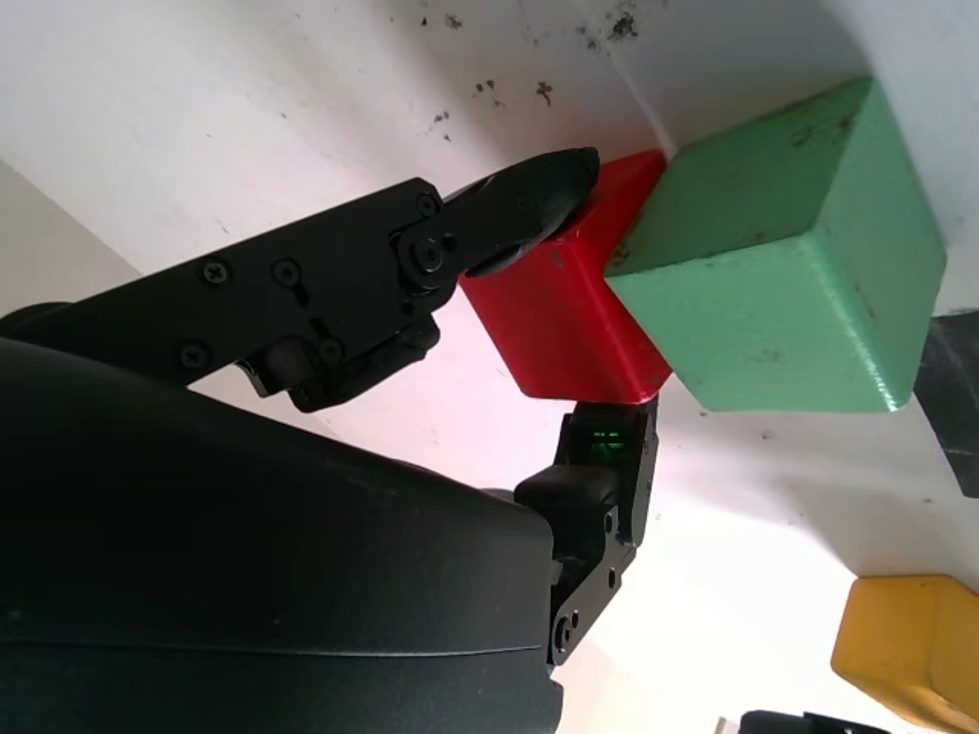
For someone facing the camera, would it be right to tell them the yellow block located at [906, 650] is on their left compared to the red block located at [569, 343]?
yes

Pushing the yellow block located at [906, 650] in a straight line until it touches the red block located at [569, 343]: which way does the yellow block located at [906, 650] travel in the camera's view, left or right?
left

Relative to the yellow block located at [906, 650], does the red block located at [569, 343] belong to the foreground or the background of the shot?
the foreground

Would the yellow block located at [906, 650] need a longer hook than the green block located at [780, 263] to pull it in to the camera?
yes

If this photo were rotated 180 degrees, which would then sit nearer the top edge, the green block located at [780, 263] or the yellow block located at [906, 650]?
the yellow block

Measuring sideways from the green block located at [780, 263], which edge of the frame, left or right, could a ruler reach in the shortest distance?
right

